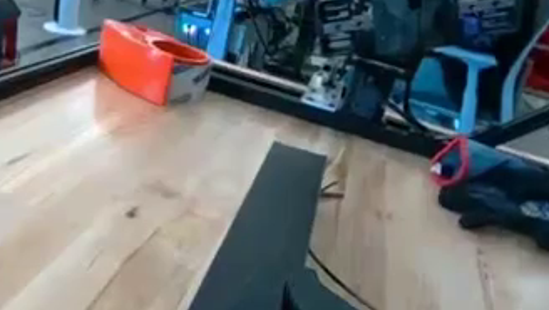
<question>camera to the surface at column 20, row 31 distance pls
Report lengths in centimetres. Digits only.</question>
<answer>319</answer>
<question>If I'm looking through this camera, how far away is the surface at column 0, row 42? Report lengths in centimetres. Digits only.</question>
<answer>272</answer>
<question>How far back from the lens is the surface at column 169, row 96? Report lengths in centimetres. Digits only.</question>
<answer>66</answer>
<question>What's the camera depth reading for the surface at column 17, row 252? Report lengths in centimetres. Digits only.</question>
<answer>34</answer>
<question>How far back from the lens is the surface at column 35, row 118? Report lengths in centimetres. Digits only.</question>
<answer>54</answer>
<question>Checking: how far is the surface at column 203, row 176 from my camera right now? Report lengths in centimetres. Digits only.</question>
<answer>50</answer>
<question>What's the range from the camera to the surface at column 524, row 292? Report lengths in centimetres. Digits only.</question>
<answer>46</answer>
